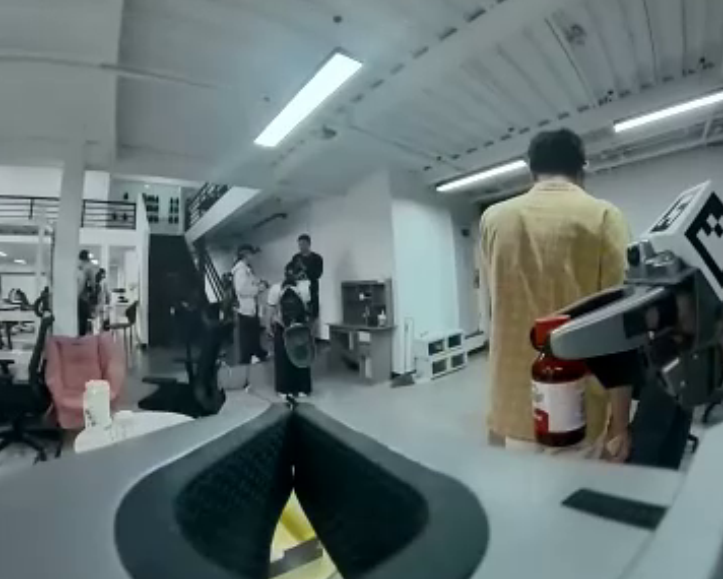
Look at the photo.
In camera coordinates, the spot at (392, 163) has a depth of 399 centimetres.
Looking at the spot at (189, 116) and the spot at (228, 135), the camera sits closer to the spot at (189, 116).
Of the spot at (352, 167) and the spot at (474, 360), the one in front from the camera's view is the spot at (352, 167).
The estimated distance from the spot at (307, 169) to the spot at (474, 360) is 372 centimetres.
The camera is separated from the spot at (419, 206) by 438 centimetres.
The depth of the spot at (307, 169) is 392 centimetres.
